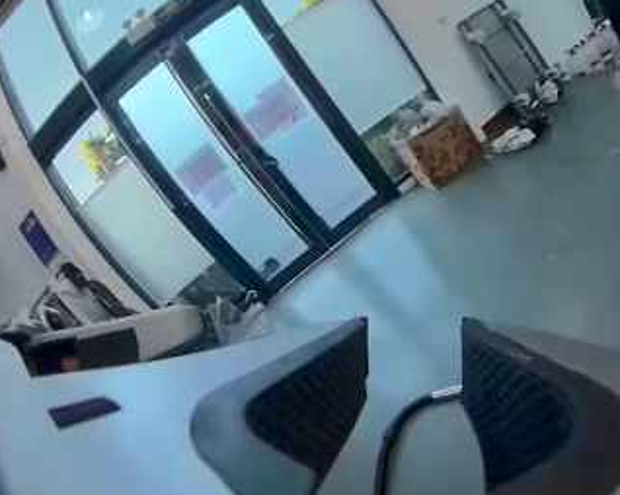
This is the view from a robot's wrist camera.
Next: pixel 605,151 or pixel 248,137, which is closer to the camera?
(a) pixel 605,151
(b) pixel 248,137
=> (a)
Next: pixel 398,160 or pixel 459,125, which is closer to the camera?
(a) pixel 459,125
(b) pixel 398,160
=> (a)
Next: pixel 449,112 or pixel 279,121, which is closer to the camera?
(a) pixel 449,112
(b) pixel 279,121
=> (a)
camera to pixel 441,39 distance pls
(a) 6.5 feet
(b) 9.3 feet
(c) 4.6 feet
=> (a)
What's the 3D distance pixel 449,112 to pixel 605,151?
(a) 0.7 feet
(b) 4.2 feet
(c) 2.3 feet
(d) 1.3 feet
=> (b)
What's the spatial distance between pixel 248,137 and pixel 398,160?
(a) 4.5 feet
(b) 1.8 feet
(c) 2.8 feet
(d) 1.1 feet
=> (a)
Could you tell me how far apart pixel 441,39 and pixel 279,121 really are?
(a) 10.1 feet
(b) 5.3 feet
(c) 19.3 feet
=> (b)
